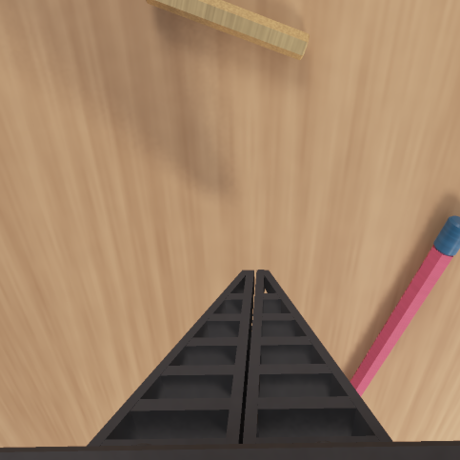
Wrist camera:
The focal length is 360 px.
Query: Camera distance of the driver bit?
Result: Roughly 10.7 centimeters
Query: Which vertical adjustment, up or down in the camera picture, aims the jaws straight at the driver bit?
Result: Up
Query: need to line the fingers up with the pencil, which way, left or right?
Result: Right
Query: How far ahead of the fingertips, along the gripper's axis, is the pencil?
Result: Roughly 1.2 centimeters
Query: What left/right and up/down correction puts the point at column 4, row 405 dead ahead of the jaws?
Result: 16.2 centimeters left / 12.7 centimeters down
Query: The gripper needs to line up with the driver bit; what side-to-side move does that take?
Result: 0.7 centimeters left
